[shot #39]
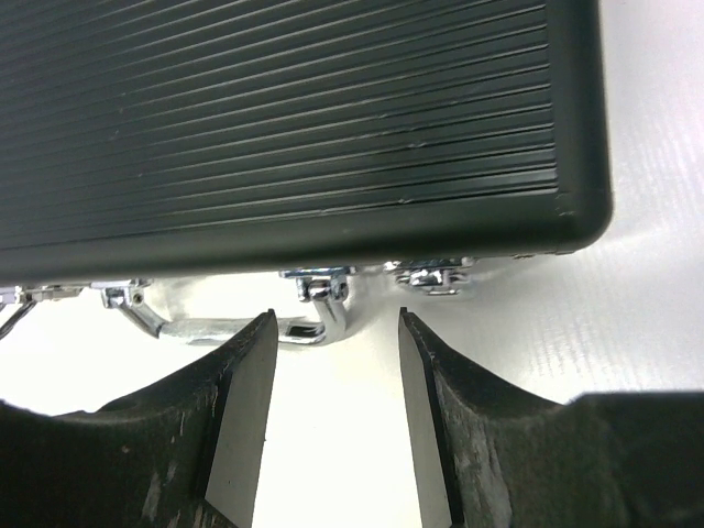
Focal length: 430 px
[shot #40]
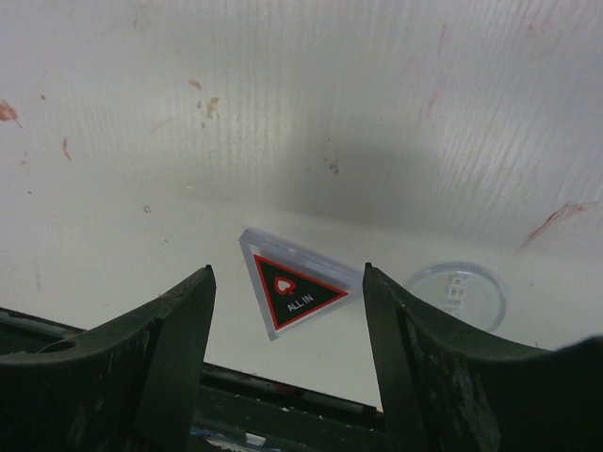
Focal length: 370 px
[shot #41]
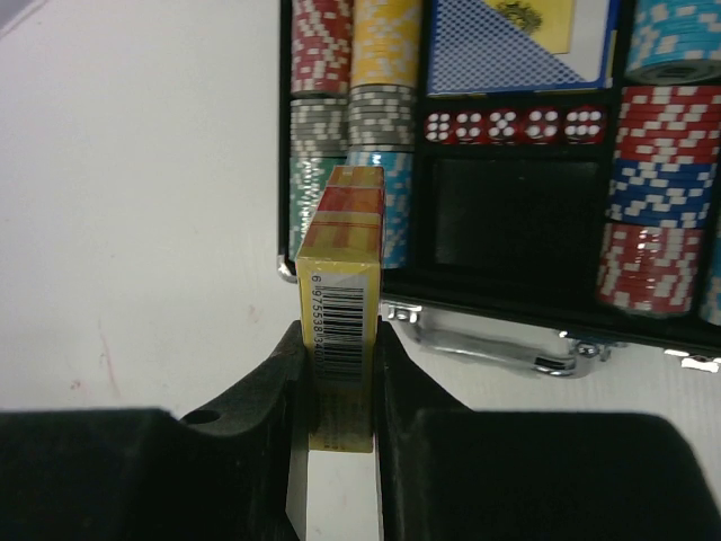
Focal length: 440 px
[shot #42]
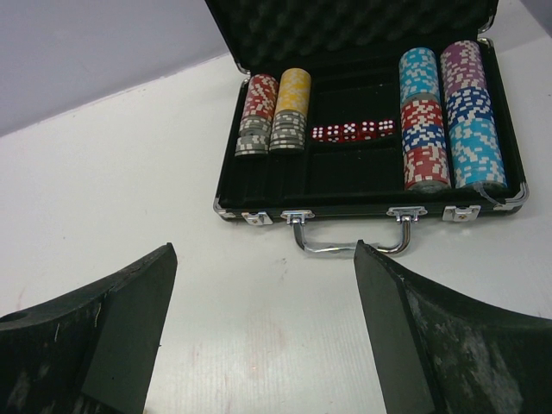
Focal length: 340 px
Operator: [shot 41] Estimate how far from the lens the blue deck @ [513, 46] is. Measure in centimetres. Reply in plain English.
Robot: Along the camera's viewing axis, the blue deck @ [513, 46] is 22.4 centimetres out.
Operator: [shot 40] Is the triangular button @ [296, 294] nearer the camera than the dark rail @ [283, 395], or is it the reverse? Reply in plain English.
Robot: The triangular button @ [296, 294] and the dark rail @ [283, 395] differ in depth, and the closer of them is the triangular button.
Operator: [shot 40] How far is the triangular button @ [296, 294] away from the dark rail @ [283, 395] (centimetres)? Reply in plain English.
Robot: The actual distance between the triangular button @ [296, 294] and the dark rail @ [283, 395] is close to 11.2 centimetres.
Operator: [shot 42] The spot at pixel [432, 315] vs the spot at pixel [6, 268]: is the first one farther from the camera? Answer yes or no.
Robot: No.
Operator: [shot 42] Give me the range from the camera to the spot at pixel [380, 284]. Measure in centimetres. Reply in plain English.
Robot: Seen from the camera, the spot at pixel [380, 284] lies at a depth of 11.4 centimetres.
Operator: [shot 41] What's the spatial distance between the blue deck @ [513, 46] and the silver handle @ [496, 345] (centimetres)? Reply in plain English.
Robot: Straight-line distance, the blue deck @ [513, 46] to the silver handle @ [496, 345]: 16.9 centimetres.
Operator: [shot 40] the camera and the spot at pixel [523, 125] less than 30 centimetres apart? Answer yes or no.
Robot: Yes.
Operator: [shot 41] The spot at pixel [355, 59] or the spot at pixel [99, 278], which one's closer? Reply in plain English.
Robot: Of the spot at pixel [99, 278] and the spot at pixel [355, 59], nearest the camera position is the spot at pixel [355, 59].
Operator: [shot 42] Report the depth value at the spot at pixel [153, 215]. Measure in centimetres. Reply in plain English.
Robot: The spot at pixel [153, 215] sits 44.4 centimetres from the camera.
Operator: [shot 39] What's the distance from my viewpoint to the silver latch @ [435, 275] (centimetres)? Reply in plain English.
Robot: The silver latch @ [435, 275] is at a depth of 14.5 centimetres.
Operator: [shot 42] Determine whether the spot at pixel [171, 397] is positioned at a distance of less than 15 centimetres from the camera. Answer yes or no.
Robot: No.
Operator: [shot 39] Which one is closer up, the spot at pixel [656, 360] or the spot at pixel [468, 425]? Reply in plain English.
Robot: In the comparison between the spot at pixel [656, 360] and the spot at pixel [468, 425], the closer to the camera is the spot at pixel [468, 425].
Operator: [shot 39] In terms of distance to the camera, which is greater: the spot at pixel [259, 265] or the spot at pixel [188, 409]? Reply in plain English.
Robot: Of the spot at pixel [259, 265] and the spot at pixel [188, 409], the camera is farther from the spot at pixel [259, 265].
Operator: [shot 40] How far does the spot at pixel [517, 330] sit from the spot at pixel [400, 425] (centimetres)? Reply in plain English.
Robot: Going straight from the spot at pixel [400, 425] to the spot at pixel [517, 330] covers 12.7 centimetres.
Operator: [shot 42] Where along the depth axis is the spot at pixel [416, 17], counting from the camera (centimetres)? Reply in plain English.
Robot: The depth of the spot at pixel [416, 17] is 37.3 centimetres.
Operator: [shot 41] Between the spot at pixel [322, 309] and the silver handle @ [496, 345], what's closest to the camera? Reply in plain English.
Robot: Weighing the spot at pixel [322, 309] against the silver handle @ [496, 345] for camera distance, the nearer is the spot at pixel [322, 309].
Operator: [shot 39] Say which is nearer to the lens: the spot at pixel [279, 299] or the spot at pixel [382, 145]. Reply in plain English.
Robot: Between the spot at pixel [382, 145] and the spot at pixel [279, 299], the nearer to the camera turns out to be the spot at pixel [382, 145].
